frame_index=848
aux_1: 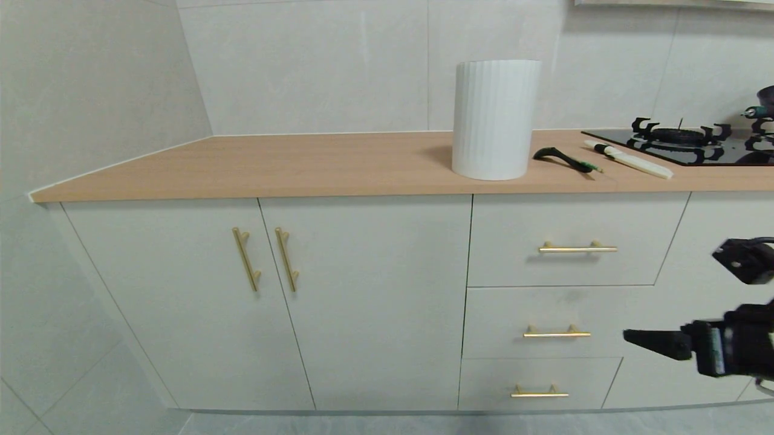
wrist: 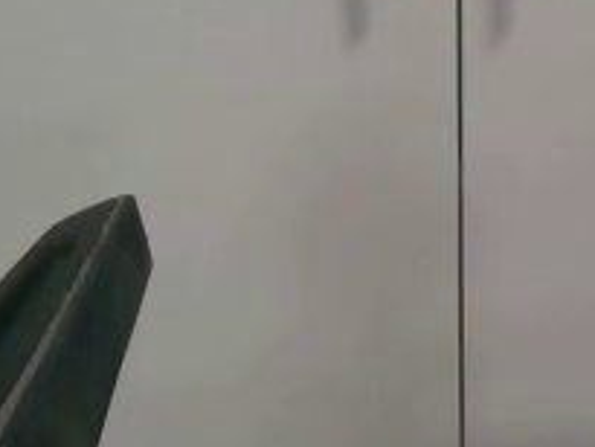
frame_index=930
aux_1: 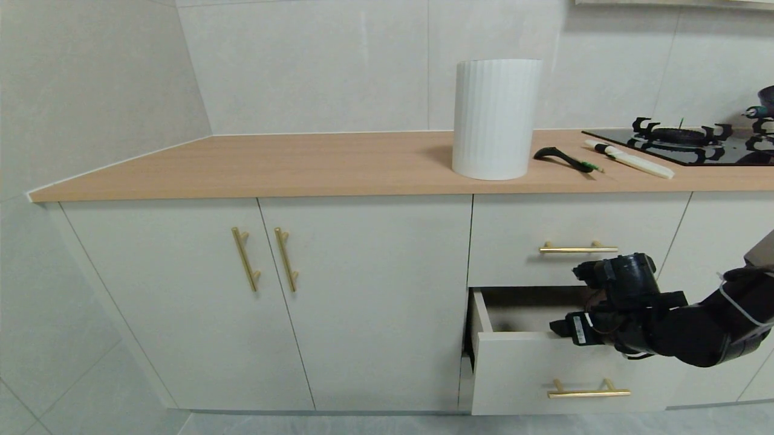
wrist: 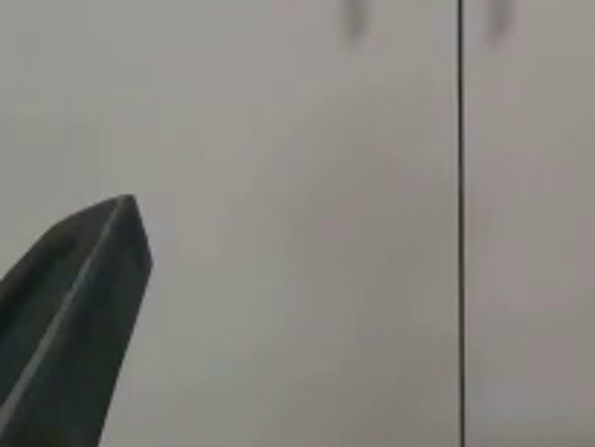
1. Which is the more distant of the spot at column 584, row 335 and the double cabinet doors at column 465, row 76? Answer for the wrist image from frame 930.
spot at column 584, row 335
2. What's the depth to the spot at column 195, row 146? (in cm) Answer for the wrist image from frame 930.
60.5
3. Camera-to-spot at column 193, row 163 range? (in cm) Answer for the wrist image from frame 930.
61.2
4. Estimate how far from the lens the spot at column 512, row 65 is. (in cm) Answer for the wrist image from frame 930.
54.7
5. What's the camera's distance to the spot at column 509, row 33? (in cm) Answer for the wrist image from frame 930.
53.5
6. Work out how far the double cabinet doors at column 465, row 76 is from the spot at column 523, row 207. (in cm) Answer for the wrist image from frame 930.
10.0
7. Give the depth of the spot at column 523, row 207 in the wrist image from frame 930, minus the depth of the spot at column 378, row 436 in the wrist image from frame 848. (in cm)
-13.5
